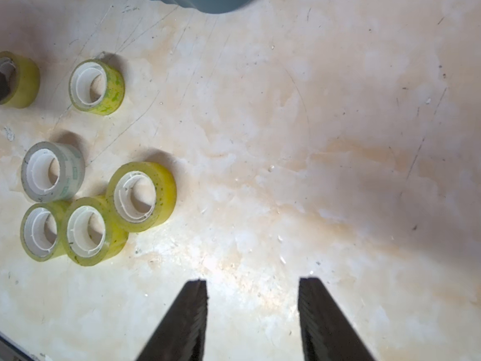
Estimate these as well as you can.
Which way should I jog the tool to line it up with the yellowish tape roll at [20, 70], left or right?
Left.
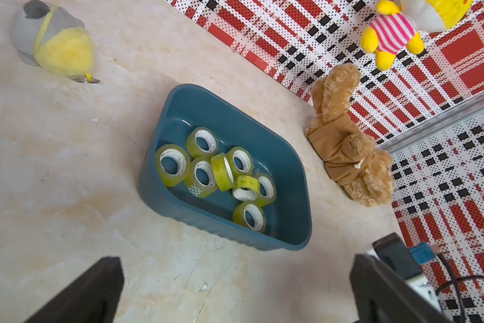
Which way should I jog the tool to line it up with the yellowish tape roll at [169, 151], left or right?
Left.
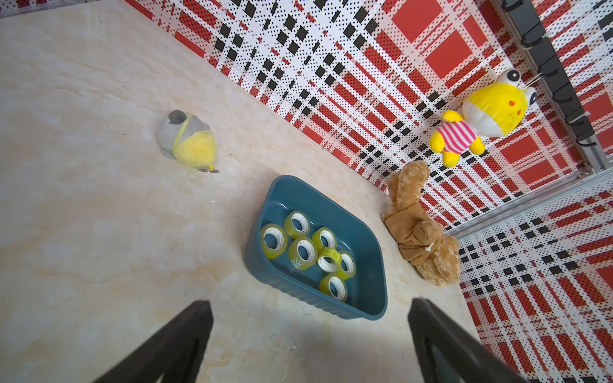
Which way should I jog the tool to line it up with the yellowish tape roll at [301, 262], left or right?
Left.
